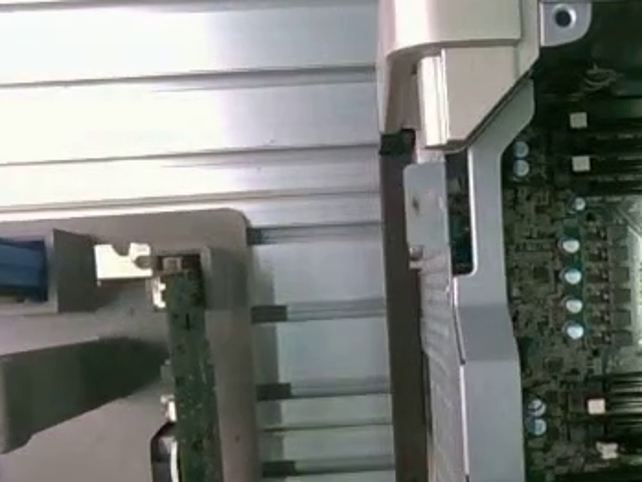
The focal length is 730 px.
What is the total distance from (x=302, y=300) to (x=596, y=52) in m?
0.184

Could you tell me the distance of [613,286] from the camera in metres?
0.339

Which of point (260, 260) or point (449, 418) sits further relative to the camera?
point (260, 260)

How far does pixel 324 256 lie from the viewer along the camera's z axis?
1.226 feet

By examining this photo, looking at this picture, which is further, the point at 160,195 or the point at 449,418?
the point at 160,195

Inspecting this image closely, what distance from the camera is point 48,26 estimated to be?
392 mm

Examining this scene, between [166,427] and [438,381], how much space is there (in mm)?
117

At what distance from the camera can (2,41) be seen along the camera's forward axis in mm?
393

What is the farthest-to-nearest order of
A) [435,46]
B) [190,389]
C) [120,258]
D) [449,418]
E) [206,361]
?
1. [206,361]
2. [190,389]
3. [120,258]
4. [449,418]
5. [435,46]

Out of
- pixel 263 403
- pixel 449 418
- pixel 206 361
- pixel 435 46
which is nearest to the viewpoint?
pixel 435 46

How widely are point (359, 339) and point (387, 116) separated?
12.7 centimetres

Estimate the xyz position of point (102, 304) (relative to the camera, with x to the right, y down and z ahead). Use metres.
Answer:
(-0.109, 0.032, 0.373)

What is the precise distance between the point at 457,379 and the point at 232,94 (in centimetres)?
22.5

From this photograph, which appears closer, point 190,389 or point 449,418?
point 449,418

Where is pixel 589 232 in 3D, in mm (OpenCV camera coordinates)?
(131, -4, 345)

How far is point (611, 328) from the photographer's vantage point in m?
0.340

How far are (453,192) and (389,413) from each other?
180 millimetres

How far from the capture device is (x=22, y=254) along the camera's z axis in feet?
1.054

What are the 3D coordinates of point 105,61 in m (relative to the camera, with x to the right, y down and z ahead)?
(-0.107, -0.089, 0.388)

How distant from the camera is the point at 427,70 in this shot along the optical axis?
0.214 meters

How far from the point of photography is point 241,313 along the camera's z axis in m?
0.369

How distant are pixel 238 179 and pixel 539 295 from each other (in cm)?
16.2

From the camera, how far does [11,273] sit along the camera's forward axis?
31.2 centimetres
